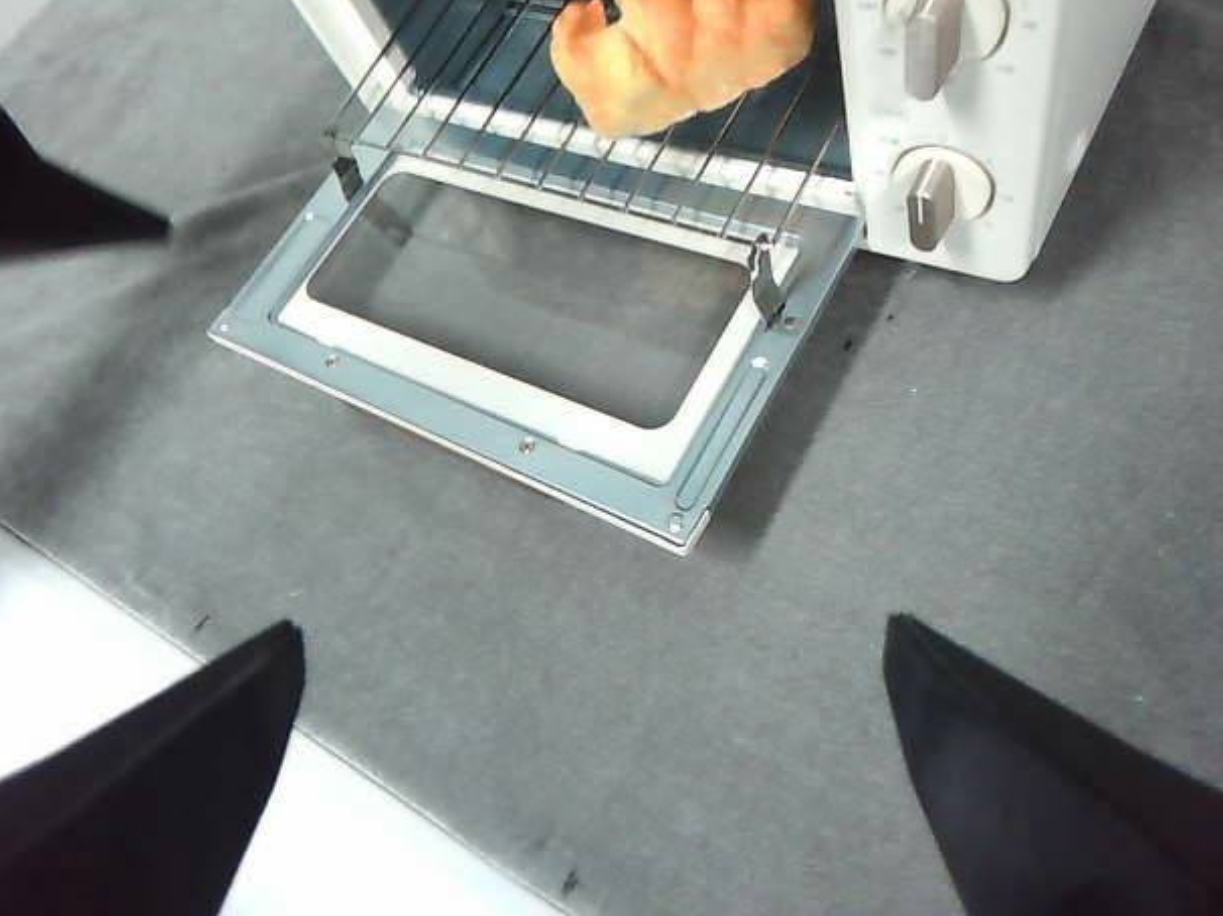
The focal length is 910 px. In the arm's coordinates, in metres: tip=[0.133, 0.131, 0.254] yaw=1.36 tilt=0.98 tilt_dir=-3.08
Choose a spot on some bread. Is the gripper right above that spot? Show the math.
Bread: pixel (705, 33)
Going straight down, the gripper lands at: (838, 861)
Offset right in the image ≈ 0.003 m
Offset up in the image ≈ 0.272 m
Image right, in the arm's axes = (cos(yaw), sin(yaw)) = (cos(1.36), sin(1.36)) = (0.209, 0.978)
Image up, in the arm's axes = (-sin(yaw), cos(yaw)) = (-0.978, 0.209)
Move = offset right · image right + offset up · image up = 0.003 · (0.209, 0.978) + 0.272 · (-0.978, 0.209) = (-0.265, 0.060) m
Target = tip + move = (0.133, 0.131) + (-0.265, 0.060) = (-0.132, 0.191) m
Distance to move = √((-0.265)² + 0.060²) = 0.272 m
Lined up (within 0.02 m)? 0.272 ≥ 0.02, so no
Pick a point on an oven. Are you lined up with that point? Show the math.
Oven: pixel (580, 309)
Going straight down, the gripper lands at: (838, 861)
Offset right in the image ≈ -0.093 m
Offset up in the image ≈ 0.253 m
Image right, in the arm's axes = (cos(yaw), sin(yaw)) = (cos(1.36), sin(1.36)) = (0.209, 0.978)
Image up, in the arm's axes = (-sin(yaw), cos(yaw)) = (-0.978, 0.209)
Move = offset right · image right + offset up · image up = -0.093 · (0.209, 0.978) + 0.253 · (-0.978, 0.209) = (-0.267, -0.038) m
Target = tip + move = (0.133, 0.131) + (-0.267, -0.038) = (-0.134, 0.093) m
Distance to move = √((-0.267)² + (-0.038)²) = 0.270 m
Lined up (within 0.02 m)? 0.270 ≥ 0.02, so no
